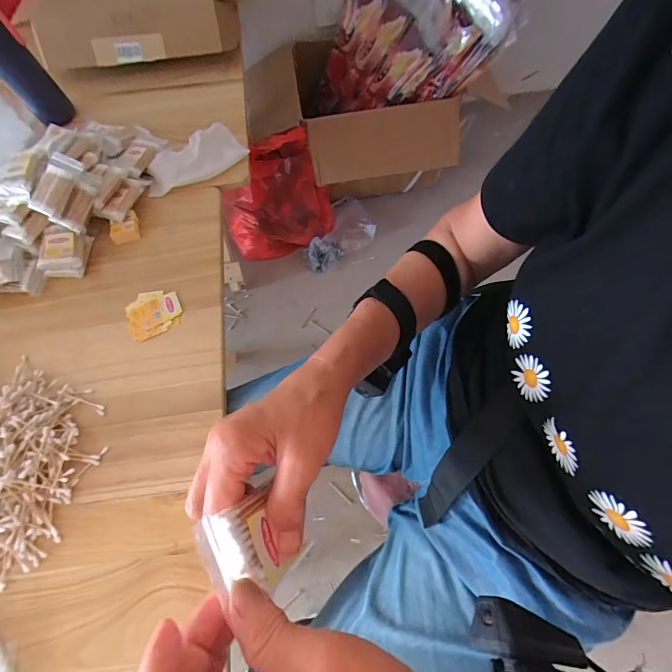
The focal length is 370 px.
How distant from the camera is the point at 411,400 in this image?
412mm

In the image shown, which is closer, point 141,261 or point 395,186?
point 141,261

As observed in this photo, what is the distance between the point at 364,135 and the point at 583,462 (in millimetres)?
960

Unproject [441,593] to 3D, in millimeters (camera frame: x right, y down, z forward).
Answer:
(104, 254, 362)

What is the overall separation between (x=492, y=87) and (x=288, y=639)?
4.407ft

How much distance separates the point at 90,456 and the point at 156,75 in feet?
2.35

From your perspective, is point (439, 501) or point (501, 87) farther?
point (501, 87)

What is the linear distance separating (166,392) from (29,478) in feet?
0.57

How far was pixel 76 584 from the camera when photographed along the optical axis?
0.41 m

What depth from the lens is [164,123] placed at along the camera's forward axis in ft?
2.50

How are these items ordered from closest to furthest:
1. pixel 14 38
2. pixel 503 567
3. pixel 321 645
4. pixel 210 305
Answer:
pixel 321 645, pixel 503 567, pixel 210 305, pixel 14 38

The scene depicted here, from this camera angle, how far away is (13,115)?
2.319 ft

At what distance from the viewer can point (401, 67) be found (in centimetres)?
91.5

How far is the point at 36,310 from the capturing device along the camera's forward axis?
556 millimetres

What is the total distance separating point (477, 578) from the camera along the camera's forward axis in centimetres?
35.2

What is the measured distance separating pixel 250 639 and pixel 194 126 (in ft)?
2.72

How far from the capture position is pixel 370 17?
94.8 cm

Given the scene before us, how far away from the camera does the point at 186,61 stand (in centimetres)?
70.7

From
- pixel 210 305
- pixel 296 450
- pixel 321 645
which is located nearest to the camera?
pixel 321 645

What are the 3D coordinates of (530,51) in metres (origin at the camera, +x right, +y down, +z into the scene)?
(0.590, -0.863, 1.115)

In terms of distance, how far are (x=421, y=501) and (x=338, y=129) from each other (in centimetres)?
91.1

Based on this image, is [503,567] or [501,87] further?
[501,87]

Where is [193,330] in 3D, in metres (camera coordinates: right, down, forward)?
(-0.206, -0.008, 0.530)
